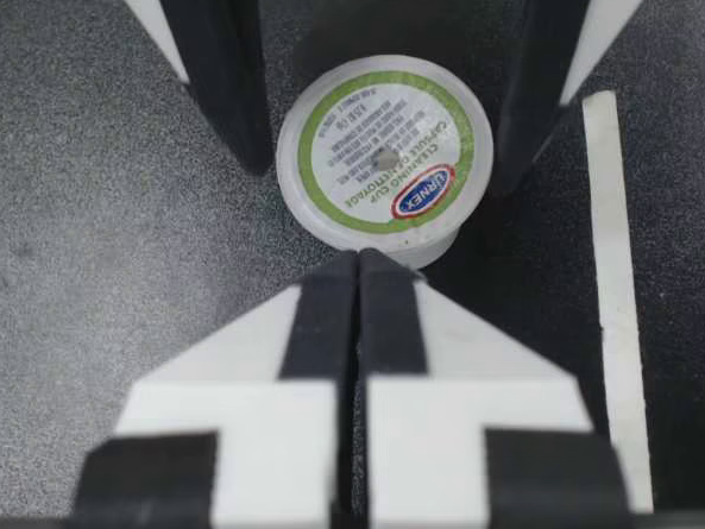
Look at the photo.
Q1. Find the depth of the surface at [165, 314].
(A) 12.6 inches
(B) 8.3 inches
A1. B

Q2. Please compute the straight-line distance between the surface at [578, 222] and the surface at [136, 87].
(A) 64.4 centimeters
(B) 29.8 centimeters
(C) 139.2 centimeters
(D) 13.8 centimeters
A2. D

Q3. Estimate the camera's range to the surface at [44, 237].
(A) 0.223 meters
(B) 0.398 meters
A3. A

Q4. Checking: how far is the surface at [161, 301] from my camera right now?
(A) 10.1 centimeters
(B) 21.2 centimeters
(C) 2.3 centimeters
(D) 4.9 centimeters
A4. B

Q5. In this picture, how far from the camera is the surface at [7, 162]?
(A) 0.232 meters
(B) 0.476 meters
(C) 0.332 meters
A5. A

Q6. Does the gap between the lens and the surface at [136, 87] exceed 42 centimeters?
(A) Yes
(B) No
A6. B

